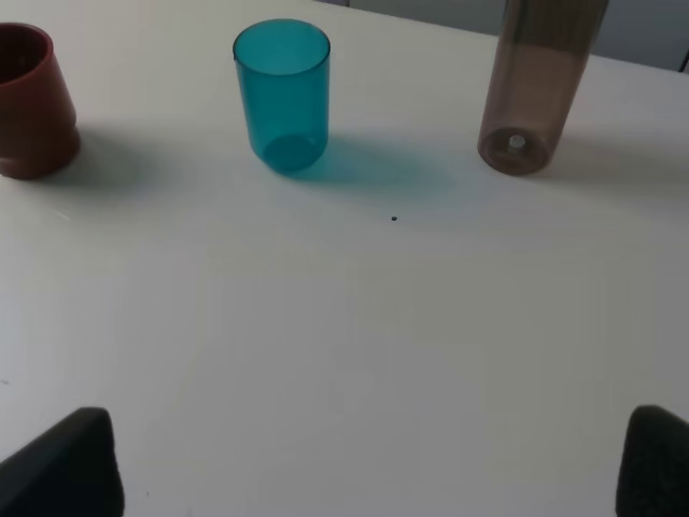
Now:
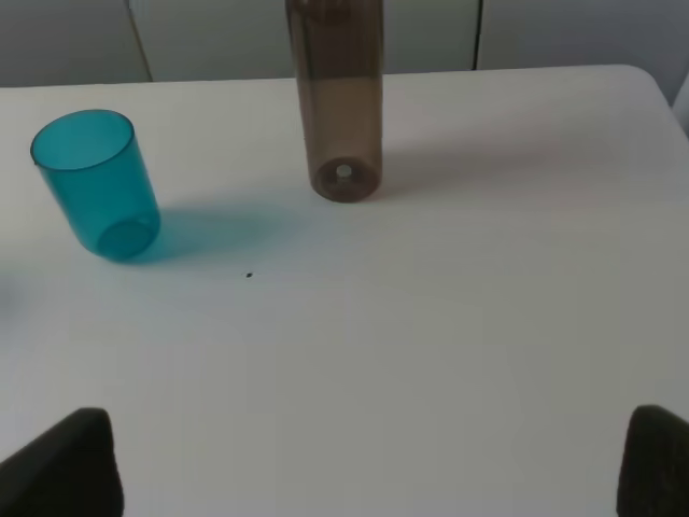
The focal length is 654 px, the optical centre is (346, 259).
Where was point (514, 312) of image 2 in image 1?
[651, 334]
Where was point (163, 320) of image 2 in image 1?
[304, 237]
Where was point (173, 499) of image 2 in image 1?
[274, 398]
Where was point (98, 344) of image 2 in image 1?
[243, 241]
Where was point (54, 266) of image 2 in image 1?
[223, 160]
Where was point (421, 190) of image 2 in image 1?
[589, 182]
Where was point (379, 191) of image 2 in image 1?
[544, 171]
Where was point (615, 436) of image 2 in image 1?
out of view
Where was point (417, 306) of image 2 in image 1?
[550, 297]
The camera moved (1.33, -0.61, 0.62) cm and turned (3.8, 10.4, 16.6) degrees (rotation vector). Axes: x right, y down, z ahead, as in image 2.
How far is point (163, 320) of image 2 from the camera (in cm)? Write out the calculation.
In image 1: (304, 237)
Lens distortion: small
With the camera's turn undone = (304, 237) rotated by (-3.8, -10.4, -16.6) degrees = (185, 311)
Shift in x = 185 − 163 = 22 px
Pixels from centre = 185 − 346 = -161 px
Depth = (focal length × move right − pixels from centre × move ahead) ÷ shift = (654 × 1.33 − (-161) × 0.62) ÷ 22 = (869.82 − (-99.82)) ÷ 22 = 969.64 ÷ 22 = 44.1 cm
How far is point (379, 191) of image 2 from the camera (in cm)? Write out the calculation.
In image 1: (544, 171)
Lens distortion: small
With the camera's turn undone = (544, 171) rotated by (-3.8, -10.4, -16.6) degrees = (395, 183)
Shift in x = 395 − 379 = 16 px
Pixels from centre = 395 − 346 = 49 px
Depth = (focal length × move right − pixels from centre × move ahead) ÷ shift = (654 × 1.33 − 49 × 0.62) ÷ 16 = (869.82 − 30.38) ÷ 16 = 839.44 ÷ 16 = 52.5 cm
